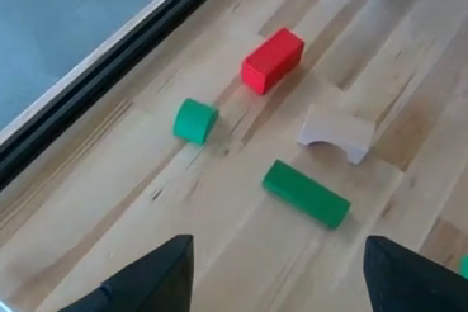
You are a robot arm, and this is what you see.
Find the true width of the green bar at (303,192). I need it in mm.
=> 30 mm
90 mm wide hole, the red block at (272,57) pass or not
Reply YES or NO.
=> YES
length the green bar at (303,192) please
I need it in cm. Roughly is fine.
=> 8 cm
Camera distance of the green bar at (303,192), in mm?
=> 356 mm
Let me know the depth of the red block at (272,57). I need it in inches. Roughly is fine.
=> 15 in
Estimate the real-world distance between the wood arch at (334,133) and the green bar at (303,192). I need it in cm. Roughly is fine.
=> 6 cm
